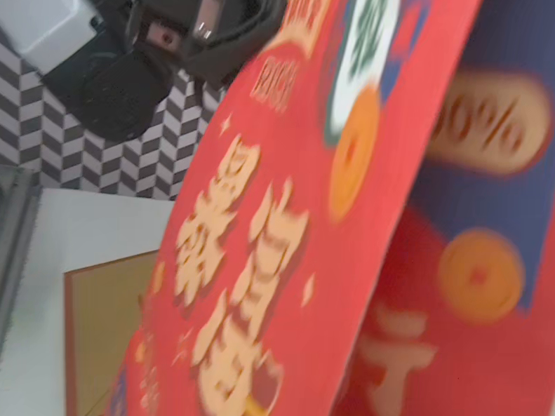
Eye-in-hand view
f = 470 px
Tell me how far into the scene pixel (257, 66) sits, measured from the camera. 23.2 centimetres.
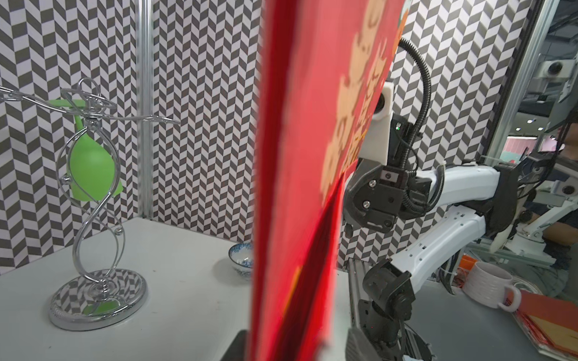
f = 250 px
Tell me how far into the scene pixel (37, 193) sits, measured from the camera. 53.4 centimetres.
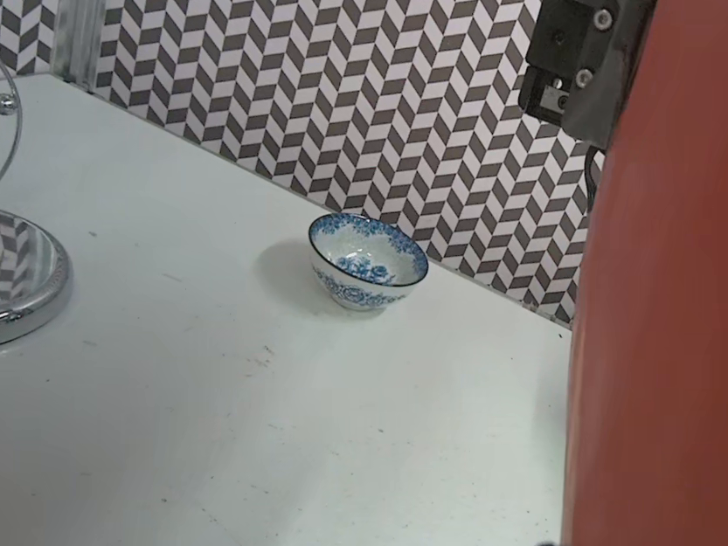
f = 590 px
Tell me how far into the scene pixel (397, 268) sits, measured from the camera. 64.5 centimetres.
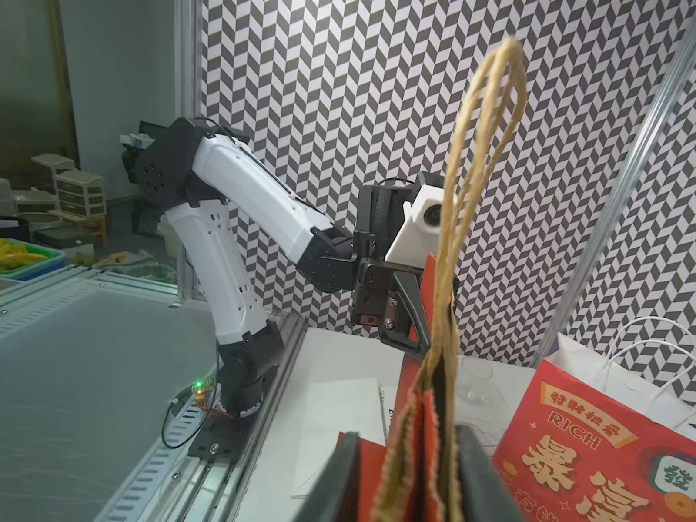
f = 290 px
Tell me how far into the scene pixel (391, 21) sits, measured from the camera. 59.2 centimetres.
